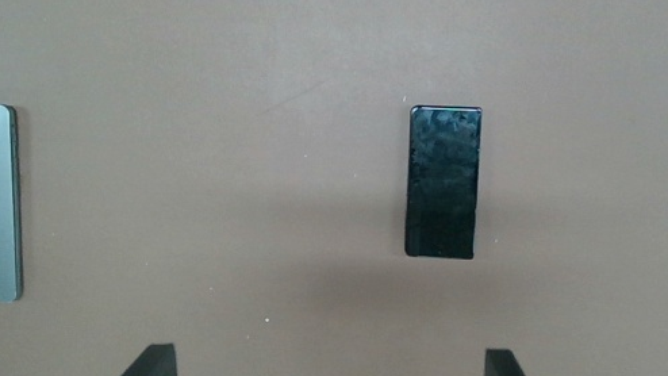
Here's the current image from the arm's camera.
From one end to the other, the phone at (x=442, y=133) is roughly 15.4cm.
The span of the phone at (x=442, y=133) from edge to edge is 6.9cm.
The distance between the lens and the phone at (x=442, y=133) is 53.3cm.
